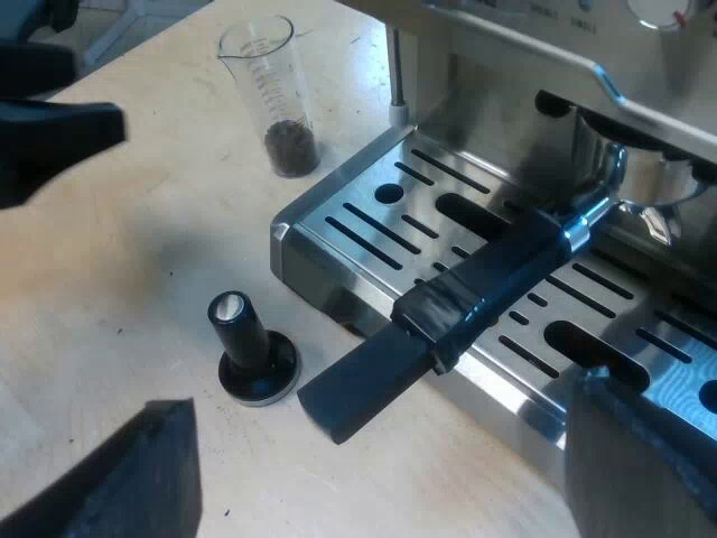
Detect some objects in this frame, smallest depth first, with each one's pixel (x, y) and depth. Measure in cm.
1. silver espresso machine: [605, 111]; 19.7 cm
2. black coffee tamper: [258, 367]; 41.1 cm
3. clear measuring beaker: [260, 55]; 45.0 cm

